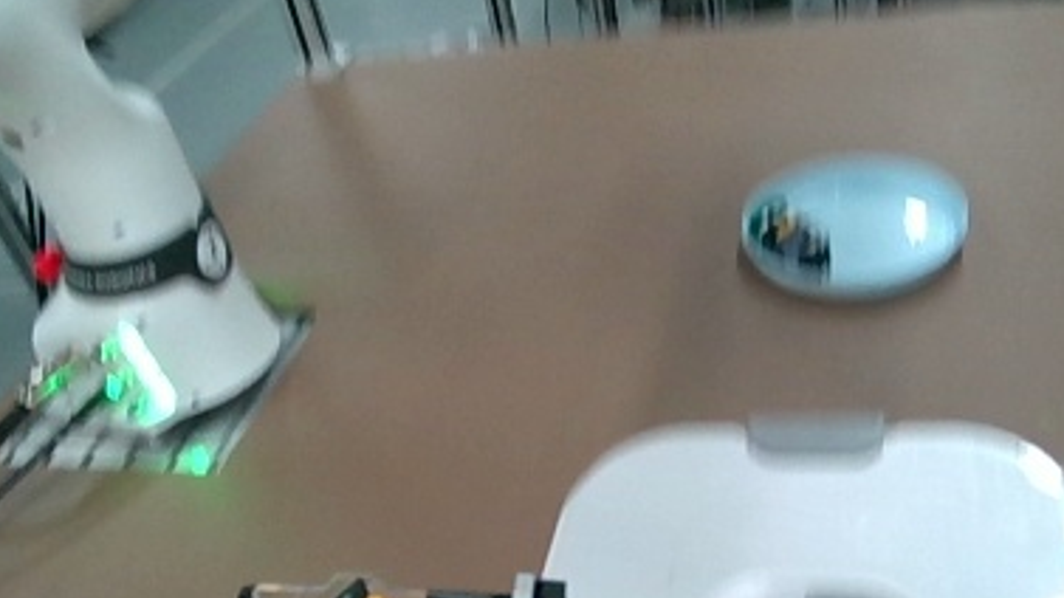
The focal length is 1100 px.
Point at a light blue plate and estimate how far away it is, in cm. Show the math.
Pixel: (859, 229)
Endpoints: (743, 227), (966, 227)
Span in pixels = 966 - 743 = 223 px
True span: about 18.0 cm
Depth = focal length * true span / span in pixels = 1100 * 18.0 / 223 = 88.8 cm
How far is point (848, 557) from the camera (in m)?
0.474
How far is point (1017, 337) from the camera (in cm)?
79.2
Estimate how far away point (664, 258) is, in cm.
95.1
